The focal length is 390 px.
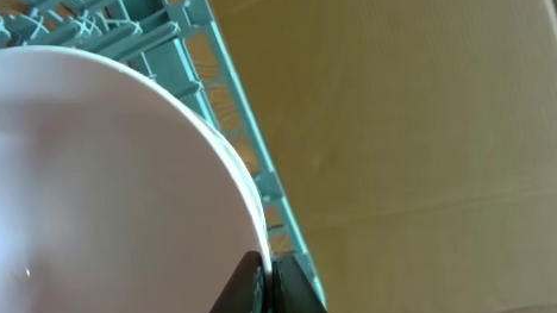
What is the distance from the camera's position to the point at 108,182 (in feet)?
0.420

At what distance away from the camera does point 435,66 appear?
1.719 feet

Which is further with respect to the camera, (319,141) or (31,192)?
(319,141)

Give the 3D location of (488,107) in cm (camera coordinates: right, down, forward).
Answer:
(27.7, -6.5, 51.3)

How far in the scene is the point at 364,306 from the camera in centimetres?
63.5

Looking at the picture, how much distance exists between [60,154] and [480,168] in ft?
1.753

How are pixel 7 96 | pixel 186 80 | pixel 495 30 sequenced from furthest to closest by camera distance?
pixel 495 30, pixel 186 80, pixel 7 96

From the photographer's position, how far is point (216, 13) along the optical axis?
613 millimetres

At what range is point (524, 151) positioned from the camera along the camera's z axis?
20.11 inches

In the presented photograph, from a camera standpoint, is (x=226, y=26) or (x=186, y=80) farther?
(x=226, y=26)

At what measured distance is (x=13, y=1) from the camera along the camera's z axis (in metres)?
0.272

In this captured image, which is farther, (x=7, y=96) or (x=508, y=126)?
(x=508, y=126)

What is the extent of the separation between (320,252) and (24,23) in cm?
52.0

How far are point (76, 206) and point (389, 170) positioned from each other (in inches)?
19.72

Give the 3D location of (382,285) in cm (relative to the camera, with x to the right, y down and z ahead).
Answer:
(16.2, 19.9, 61.7)

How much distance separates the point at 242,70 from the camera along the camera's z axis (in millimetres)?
620

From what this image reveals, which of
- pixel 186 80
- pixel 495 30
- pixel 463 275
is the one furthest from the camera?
pixel 463 275

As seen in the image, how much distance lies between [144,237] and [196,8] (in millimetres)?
289

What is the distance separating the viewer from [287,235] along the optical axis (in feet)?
1.335

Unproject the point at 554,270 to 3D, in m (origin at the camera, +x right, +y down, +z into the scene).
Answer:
(0.367, 0.152, 0.532)

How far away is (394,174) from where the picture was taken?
57.4 cm

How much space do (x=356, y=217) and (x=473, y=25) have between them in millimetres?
316

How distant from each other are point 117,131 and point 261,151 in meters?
0.266
